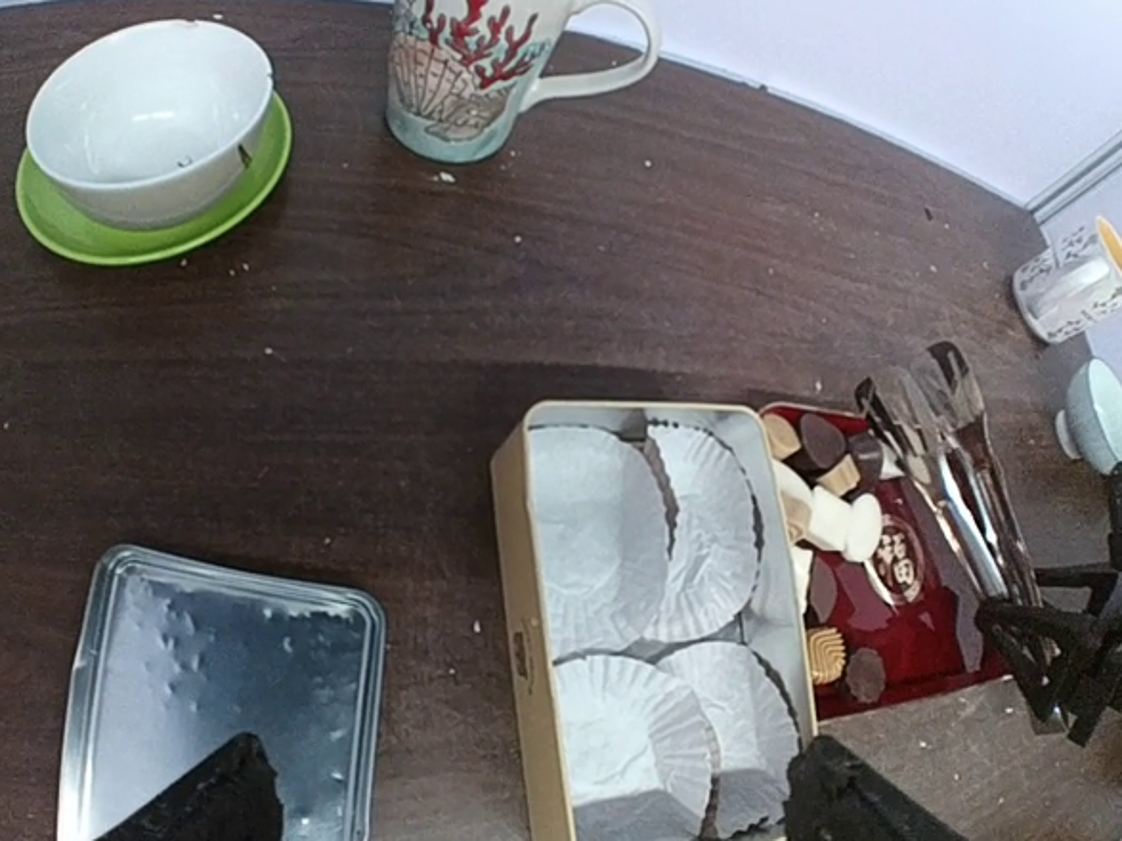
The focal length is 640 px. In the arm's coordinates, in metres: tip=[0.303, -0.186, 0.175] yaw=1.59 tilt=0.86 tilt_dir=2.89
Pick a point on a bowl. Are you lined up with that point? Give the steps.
Bowl: at (148, 123)
Spot straight below the gripper: (410, 730)
Gap right in the picture ≈ -0.168 m
Gap up in the picture ≈ 0.266 m
Picture right, in the arm's axes = (cos(yaw), sin(yaw)) = (cos(1.59), sin(1.59)) = (-0.019, 1.000)
Picture up, in the arm's axes = (-sin(yaw), cos(yaw)) = (-1.000, -0.019)
Move = gap right * picture right + gap up * picture up = -0.168 * (-0.019, 1.000) + 0.266 * (-1.000, -0.019) = (-0.263, -0.173) m
Goal = tip + move = (0.303, -0.186) + (-0.263, -0.173) = (0.040, -0.359) m
Distance to move = sqrt((-0.263)^2 + (-0.173)^2) = 0.315 m
Lined up (within 0.02 m)? 0.315 >= 0.02, so no
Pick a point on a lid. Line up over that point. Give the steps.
Lid: at (197, 656)
Spot straight below the gripper: (410, 730)
Gap right in the picture ≈ -0.088 m
Gap up in the picture ≈ 0.022 m
Picture right, in the arm's axes = (cos(yaw), sin(yaw)) = (cos(1.59), sin(1.59)) = (-0.019, 1.000)
Picture up, in the arm's axes = (-sin(yaw), cos(yaw)) = (-1.000, -0.019)
Move = gap right * picture right + gap up * picture up = -0.088 * (-0.019, 1.000) + 0.022 * (-1.000, -0.019) = (-0.020, -0.088) m
Goal = tip + move = (0.303, -0.186) + (-0.020, -0.088) = (0.283, -0.274) m
Distance to move = sqrt((-0.020)^2 + (-0.088)^2) = 0.090 m
Lined up to begin with (within 0.02 m)? 0.090 >= 0.02, so no
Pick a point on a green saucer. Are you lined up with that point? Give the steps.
Green saucer: at (54, 222)
Spot straight below the gripper: (410, 730)
Gap right in the picture ≈ -0.200 m
Gap up in the picture ≈ 0.205 m
Picture right, in the arm's axes = (cos(yaw), sin(yaw)) = (cos(1.59), sin(1.59)) = (-0.019, 1.000)
Picture up, in the arm's axes = (-sin(yaw), cos(yaw)) = (-1.000, -0.019)
Move = gap right * picture right + gap up * picture up = -0.200 * (-0.019, 1.000) + 0.205 * (-1.000, -0.019) = (-0.201, -0.204) m
Goal = tip + move = (0.303, -0.186) + (-0.201, -0.204) = (0.102, -0.390) m
Distance to move = sqrt((-0.201)^2 + (-0.204)^2) = 0.286 m
Lined up (within 0.02 m)? 0.286 >= 0.02, so no
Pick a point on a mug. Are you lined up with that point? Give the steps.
Mug: at (474, 31)
Spot straight below the gripper: (410, 730)
Gap right in the picture ≈ -0.011 m, ignoring height (the point only appears right of the landing spot because of the viewpoint)
Gap up in the picture ≈ 0.280 m
Picture right, in the arm's axes = (cos(yaw), sin(yaw)) = (cos(1.59), sin(1.59)) = (-0.019, 1.000)
Picture up, in the arm's axes = (-sin(yaw), cos(yaw)) = (-1.000, -0.019)
Move = gap right * picture right + gap up * picture up = -0.011 * (-0.019, 1.000) + 0.280 * (-1.000, -0.019) = (-0.280, -0.016) m
Goal = tip + move = (0.303, -0.186) + (-0.280, -0.016) = (0.023, -0.202) m
Distance to move = sqrt((-0.280)^2 + (-0.016)^2) = 0.280 m
Lined up (within 0.02 m)? 0.280 >= 0.02, so no
